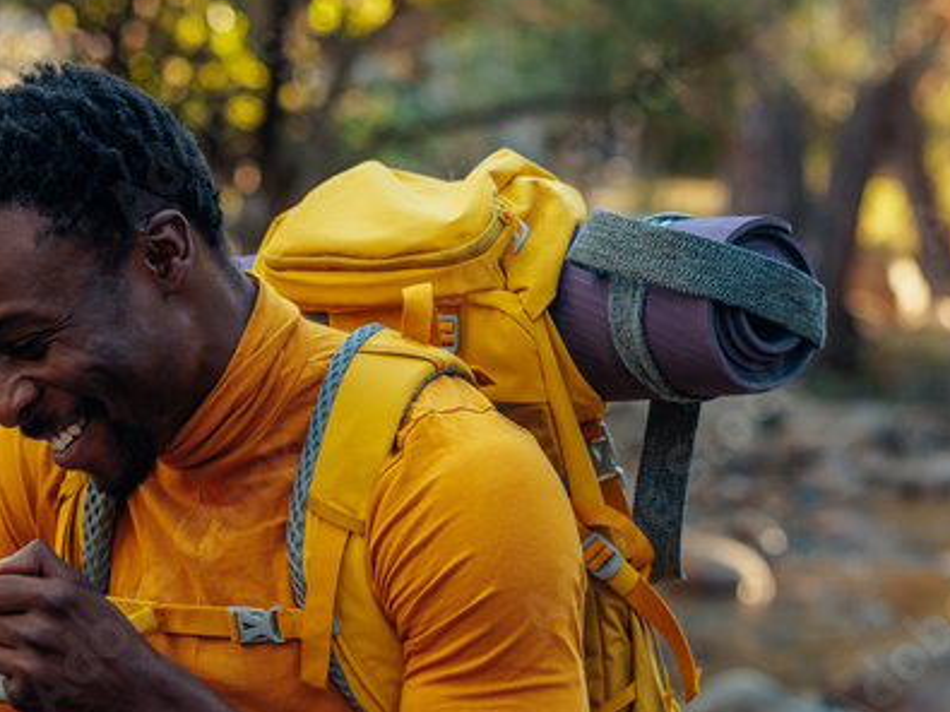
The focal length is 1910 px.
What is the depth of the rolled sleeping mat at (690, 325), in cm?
216.6
